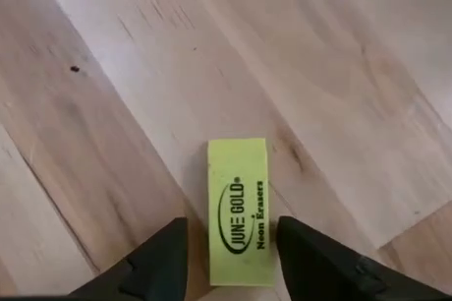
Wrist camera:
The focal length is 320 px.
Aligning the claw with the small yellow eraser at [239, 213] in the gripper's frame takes 0.1 centimetres to the left and 0.9 centimetres up.
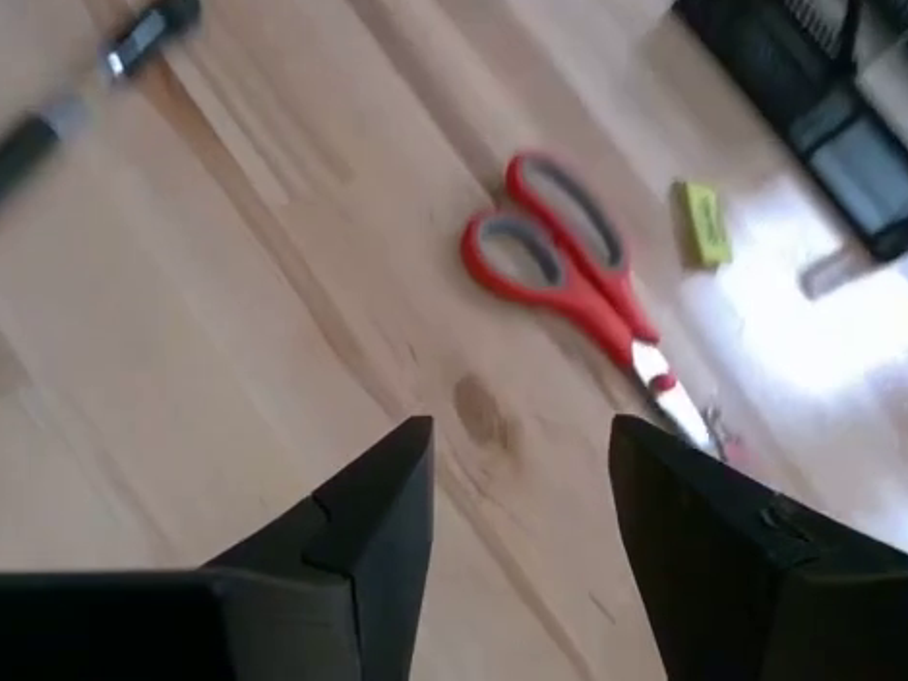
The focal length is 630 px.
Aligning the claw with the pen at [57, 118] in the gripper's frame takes 15.3 centimetres to the left and 5.0 centimetres up.
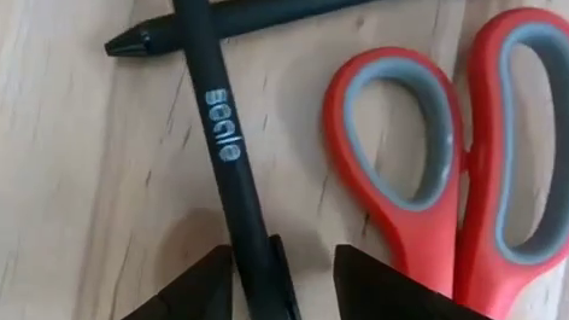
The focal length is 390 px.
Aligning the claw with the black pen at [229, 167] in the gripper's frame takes 1.6 centimetres to the left and 2.7 centimetres up.
